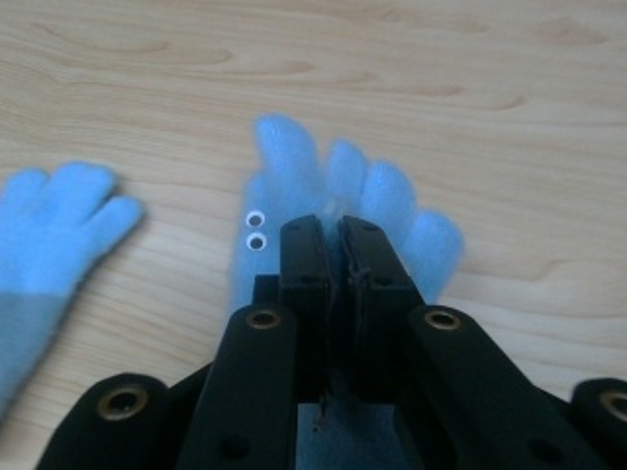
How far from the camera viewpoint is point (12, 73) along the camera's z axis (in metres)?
0.25

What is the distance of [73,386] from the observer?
15.9cm

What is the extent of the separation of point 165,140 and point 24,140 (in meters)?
0.08

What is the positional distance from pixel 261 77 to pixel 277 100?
2.2 cm

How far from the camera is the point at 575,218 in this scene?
0.658 ft

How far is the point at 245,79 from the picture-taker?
9.62 inches

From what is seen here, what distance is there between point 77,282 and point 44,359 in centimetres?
3.2

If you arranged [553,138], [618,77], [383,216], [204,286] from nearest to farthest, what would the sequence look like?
[383,216] < [204,286] < [553,138] < [618,77]

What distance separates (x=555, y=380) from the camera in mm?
165

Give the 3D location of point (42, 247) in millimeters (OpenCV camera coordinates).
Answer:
(-116, 5, 174)

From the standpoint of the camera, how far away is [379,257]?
0.295 ft

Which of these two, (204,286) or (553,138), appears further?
(553,138)

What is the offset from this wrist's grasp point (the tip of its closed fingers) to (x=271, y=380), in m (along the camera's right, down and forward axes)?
(-0.007, 0.014, -0.054)

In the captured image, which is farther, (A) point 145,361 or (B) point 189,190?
(B) point 189,190

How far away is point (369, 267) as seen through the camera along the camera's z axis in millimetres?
85

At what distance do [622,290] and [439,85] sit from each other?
13.5 centimetres

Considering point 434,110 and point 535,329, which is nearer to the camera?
point 535,329

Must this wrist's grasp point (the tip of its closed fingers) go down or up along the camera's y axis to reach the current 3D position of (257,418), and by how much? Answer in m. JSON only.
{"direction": "down", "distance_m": 0.016}

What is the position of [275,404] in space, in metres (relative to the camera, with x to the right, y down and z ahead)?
(-0.005, 0.022, 0.054)

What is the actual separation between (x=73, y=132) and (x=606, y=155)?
27.6 centimetres

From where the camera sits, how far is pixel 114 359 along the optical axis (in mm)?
164

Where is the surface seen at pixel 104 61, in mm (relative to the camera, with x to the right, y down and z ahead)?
(-128, -106, 251)

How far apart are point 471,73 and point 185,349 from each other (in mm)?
213

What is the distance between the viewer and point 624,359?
170 millimetres

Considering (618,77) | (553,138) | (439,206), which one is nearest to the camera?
(439,206)

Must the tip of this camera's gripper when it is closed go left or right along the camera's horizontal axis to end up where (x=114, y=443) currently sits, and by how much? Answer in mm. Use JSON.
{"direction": "left", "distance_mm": 25}

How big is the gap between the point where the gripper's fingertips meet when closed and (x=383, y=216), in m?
0.05
